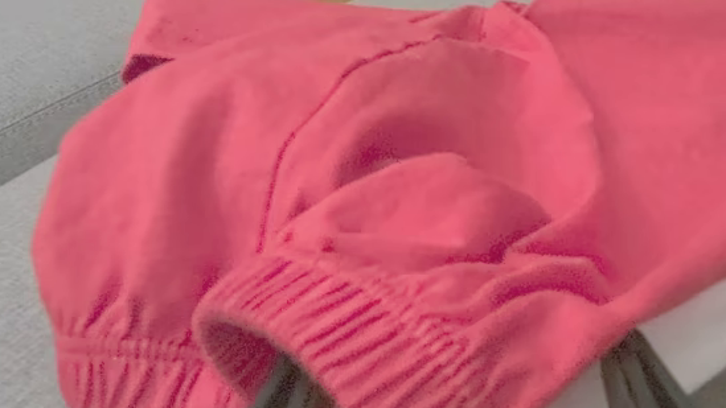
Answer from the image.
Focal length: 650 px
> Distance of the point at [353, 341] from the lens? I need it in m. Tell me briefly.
From where the picture was taken, the point at [353, 341] is about 0.091 m away.
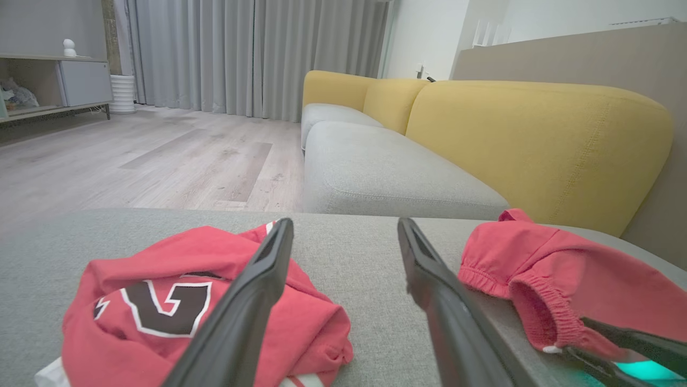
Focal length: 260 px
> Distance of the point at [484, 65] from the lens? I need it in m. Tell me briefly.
From where the picture was taken, the point at [484, 65] is about 1.430 m away.
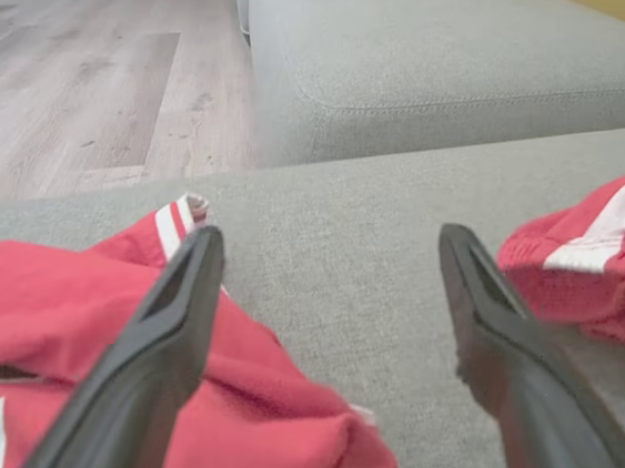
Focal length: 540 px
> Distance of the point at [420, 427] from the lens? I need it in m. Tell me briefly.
From where the picture was taken, the point at [420, 427] is about 0.179 m away.
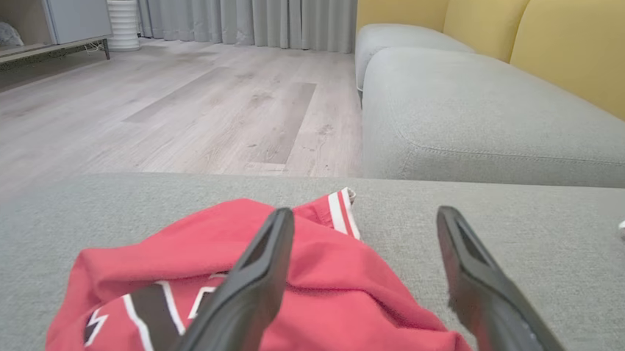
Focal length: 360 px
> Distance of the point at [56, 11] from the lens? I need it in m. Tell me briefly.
From where the picture was taken, the point at [56, 11] is about 2.152 m away.
